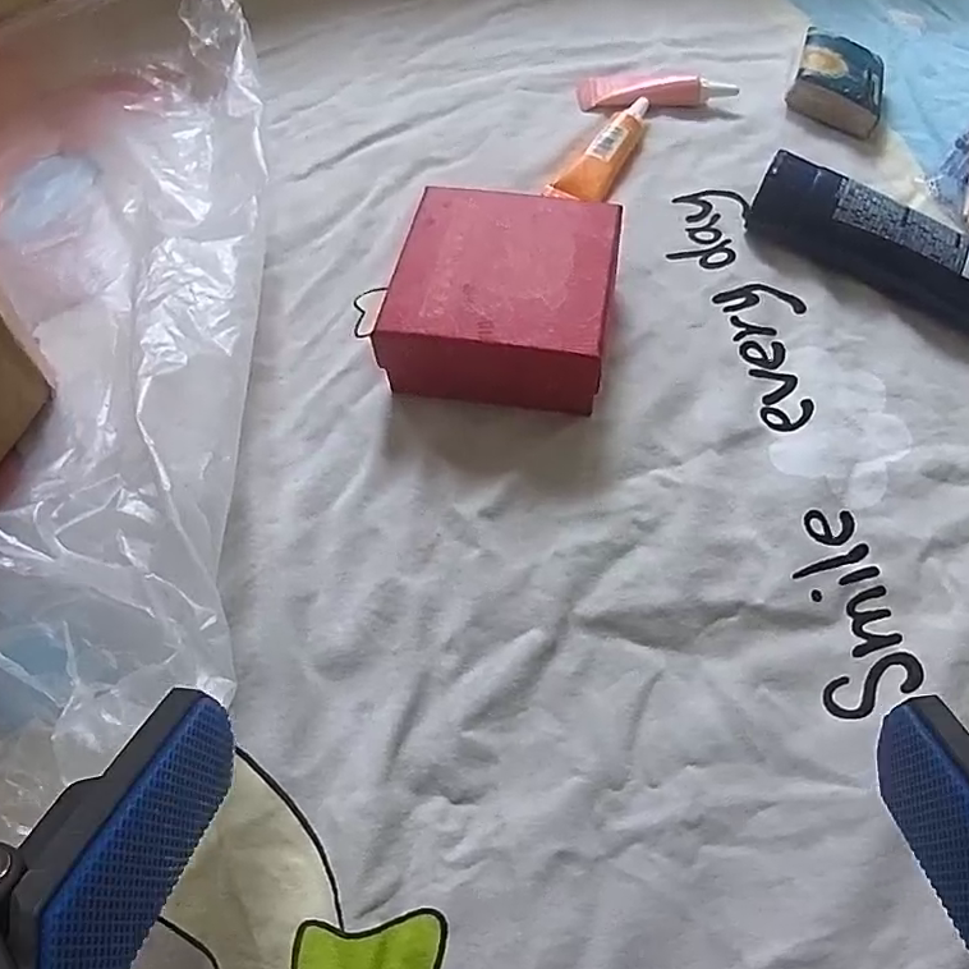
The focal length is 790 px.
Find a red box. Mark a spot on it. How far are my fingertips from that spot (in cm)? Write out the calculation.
Where the fingertips would meet: at (552, 679), depth ≈ 13.1 cm
Red box: at (495, 306), depth ≈ 23.2 cm
Ahead = object depth - fingertip depth = 23.2 - 13.1 = 10.1 cm
Right of the fingertips ≈ -1.7 cm
Down from the fingertips ≈ -8.5 cm
Straight-line distance = sqrt(ahead^2 + right^2 + down^2) = sqrt(10.1^2 + (-1.7)^2 + (-8.5)^2) = 13.3 cm
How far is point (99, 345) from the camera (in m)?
0.261
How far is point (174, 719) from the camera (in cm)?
9.8
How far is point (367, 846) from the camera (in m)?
0.193
